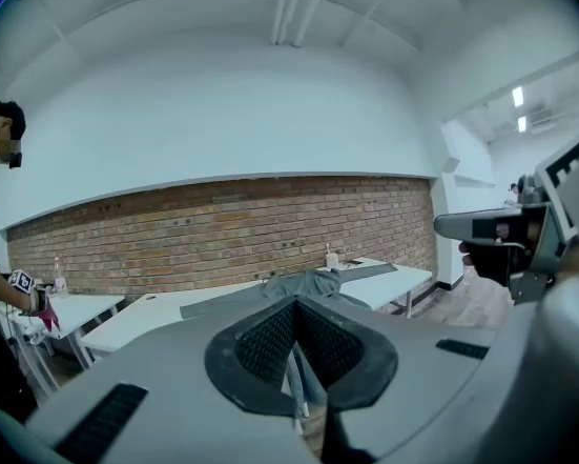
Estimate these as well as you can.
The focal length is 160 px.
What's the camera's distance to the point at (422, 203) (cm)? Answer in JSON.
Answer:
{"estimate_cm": 148.5}
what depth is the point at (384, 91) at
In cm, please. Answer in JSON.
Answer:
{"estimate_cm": 119.8}
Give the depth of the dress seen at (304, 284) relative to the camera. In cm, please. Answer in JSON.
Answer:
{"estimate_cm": 83.5}
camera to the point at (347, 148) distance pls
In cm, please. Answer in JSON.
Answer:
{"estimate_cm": 104.8}
